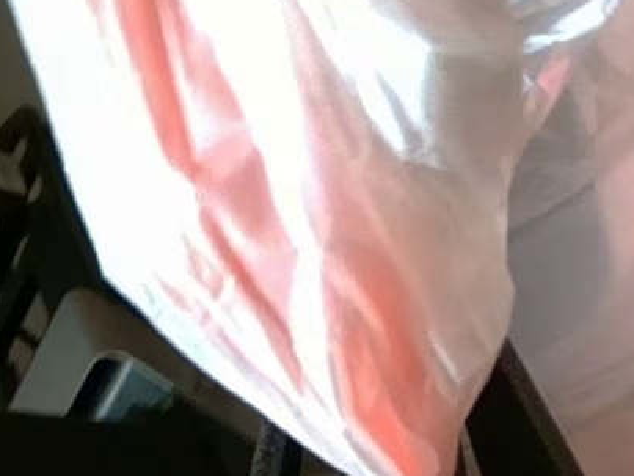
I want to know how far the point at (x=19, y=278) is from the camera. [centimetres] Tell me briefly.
The camera depth at the point at (x=19, y=278) is 56.7 cm.

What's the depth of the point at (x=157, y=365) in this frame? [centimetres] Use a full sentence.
Along the camera's viewing axis, the point at (x=157, y=365) is 44.7 cm out.

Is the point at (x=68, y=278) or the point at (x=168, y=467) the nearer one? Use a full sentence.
Comparing the point at (x=68, y=278) with the point at (x=168, y=467), the nearer to the camera is the point at (x=168, y=467).

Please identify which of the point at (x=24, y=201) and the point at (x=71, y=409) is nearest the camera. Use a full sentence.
Of the point at (x=24, y=201) and the point at (x=71, y=409), the lower depth value goes to the point at (x=71, y=409).

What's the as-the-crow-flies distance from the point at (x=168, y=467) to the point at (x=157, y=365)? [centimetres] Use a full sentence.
The distance from the point at (x=168, y=467) to the point at (x=157, y=365) is 6.6 cm.

